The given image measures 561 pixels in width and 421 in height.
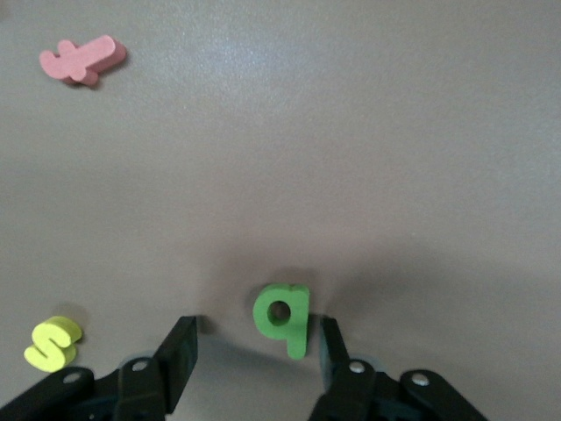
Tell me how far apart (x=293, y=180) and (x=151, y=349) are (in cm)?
10.7

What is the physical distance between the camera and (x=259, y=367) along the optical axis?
16.1 centimetres

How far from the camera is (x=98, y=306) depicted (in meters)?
0.163

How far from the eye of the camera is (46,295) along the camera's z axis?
0.540 feet

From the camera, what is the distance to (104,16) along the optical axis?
14.7 cm

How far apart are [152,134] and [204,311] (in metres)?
0.085

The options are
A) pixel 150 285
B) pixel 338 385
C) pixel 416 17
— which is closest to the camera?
pixel 338 385

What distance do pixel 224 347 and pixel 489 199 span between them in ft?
0.449

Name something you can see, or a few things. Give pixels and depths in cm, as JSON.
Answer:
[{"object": "green bowl-and-stem letter", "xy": [283, 317], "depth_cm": 15.6}]

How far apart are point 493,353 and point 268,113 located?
5.79 inches

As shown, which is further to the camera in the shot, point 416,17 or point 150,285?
point 150,285

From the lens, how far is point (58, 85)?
152 millimetres

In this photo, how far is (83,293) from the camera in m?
0.163

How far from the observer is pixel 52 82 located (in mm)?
152

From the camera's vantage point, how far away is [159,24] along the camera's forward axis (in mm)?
146

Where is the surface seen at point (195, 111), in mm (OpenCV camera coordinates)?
(-39, -44, 149)

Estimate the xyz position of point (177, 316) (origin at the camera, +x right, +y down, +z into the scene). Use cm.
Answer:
(-5.0, 5.0, 16.1)

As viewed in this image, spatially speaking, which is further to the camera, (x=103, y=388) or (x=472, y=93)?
(x=472, y=93)
